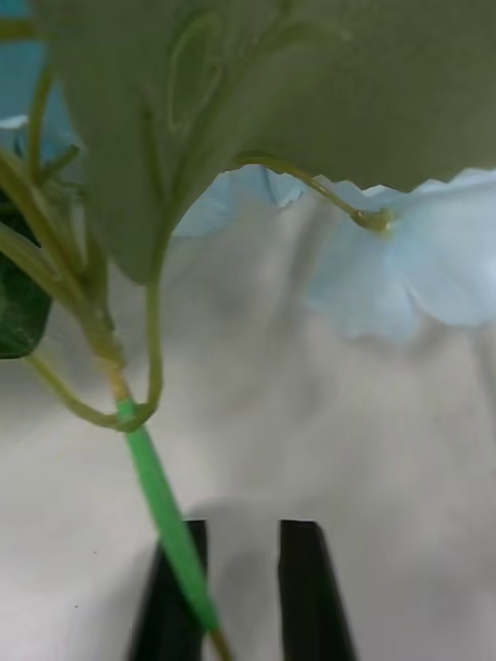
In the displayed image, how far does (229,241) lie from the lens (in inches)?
4.50

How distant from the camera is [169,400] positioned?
111 mm

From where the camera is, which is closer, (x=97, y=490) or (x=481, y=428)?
(x=97, y=490)

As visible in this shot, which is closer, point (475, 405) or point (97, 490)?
point (97, 490)

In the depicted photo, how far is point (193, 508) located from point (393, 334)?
7.8 cm

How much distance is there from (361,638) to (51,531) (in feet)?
0.32

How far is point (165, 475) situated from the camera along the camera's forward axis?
4.33 inches

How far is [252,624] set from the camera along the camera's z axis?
0.377 ft

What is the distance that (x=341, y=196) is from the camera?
12.2cm

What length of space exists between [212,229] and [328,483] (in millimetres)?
81

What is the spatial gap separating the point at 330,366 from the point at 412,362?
0.03m

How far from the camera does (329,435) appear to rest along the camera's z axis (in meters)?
0.12

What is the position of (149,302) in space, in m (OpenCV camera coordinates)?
(-0.026, -0.008, 0.110)

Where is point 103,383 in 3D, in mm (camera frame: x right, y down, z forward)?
(-39, 15, 111)

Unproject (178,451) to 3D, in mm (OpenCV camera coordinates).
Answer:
(-18, 33, 111)

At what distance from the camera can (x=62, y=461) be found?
0.10 meters

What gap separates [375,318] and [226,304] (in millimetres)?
46

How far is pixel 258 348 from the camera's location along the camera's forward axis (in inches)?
4.55

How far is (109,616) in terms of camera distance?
10.7 cm

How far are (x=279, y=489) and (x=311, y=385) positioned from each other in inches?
1.23
